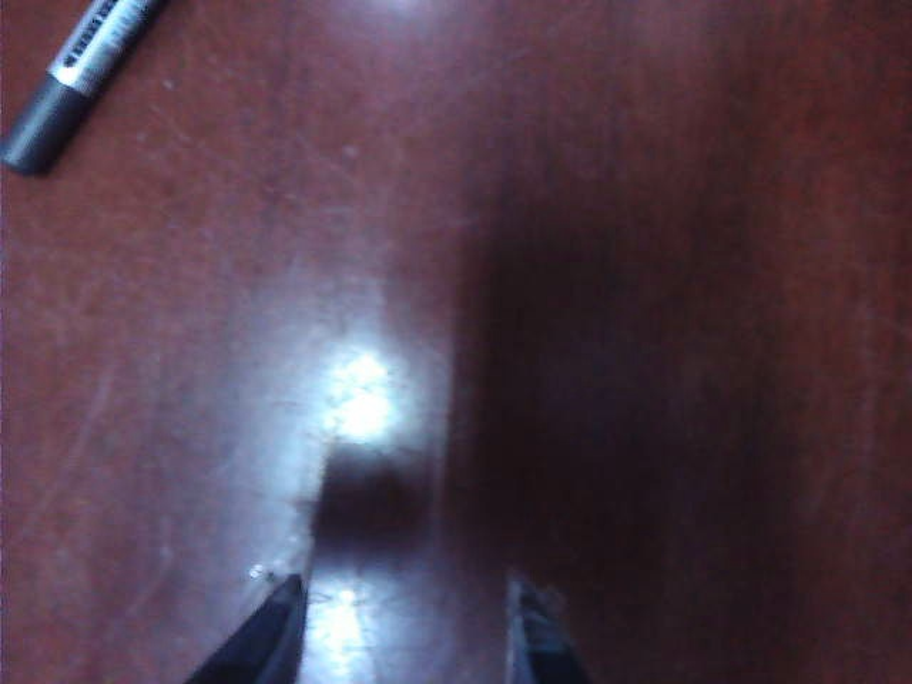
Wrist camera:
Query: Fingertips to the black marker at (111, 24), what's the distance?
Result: The gap is 5.6in.
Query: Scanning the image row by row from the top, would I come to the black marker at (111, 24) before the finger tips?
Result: Yes.
